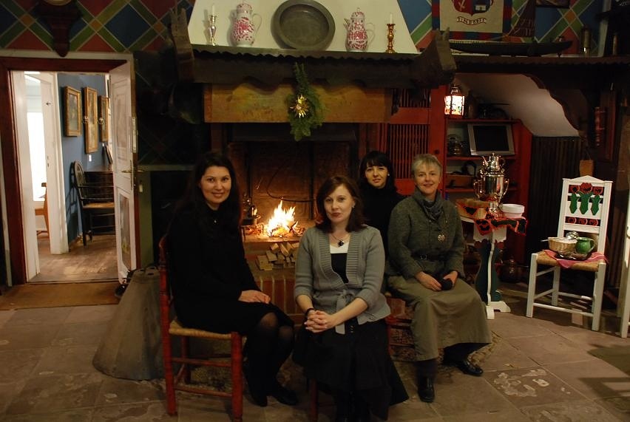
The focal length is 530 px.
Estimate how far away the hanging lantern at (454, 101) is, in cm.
437.1
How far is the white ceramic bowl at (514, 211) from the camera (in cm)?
368.8
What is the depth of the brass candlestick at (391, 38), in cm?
335.2
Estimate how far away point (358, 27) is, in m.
3.270
